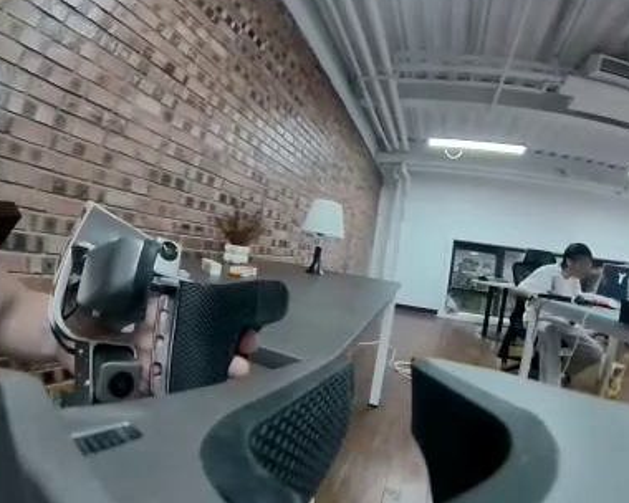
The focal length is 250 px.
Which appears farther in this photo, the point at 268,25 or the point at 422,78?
the point at 422,78

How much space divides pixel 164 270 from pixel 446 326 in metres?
3.771

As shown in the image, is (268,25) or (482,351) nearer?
(268,25)

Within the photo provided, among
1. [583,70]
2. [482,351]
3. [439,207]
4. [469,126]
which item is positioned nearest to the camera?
[583,70]

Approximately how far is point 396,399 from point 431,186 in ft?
11.581

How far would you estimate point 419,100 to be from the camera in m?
2.232

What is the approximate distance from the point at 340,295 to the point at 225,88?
114.3 centimetres

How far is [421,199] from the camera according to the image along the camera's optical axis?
3.902 metres

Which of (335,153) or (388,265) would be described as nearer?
(335,153)

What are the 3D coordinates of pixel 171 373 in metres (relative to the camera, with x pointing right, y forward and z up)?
(-0.109, 0.173, -0.089)

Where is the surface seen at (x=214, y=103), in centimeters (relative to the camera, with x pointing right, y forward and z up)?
(-50.8, 108.9, 69.1)

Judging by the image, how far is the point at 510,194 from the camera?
10.576 ft

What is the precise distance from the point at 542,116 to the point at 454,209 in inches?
80.69

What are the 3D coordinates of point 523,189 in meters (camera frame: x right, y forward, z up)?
(3.414, 3.112, 1.021)

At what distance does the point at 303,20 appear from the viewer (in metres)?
1.439

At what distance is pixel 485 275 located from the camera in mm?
3532

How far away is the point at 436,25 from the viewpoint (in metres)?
1.523

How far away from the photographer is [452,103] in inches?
83.72

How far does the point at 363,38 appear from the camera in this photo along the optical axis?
153.1cm

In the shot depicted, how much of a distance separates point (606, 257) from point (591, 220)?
0.701m

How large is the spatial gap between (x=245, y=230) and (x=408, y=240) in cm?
341.8

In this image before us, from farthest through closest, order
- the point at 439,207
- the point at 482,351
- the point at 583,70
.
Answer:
the point at 439,207
the point at 482,351
the point at 583,70

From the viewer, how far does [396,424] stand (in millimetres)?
1145
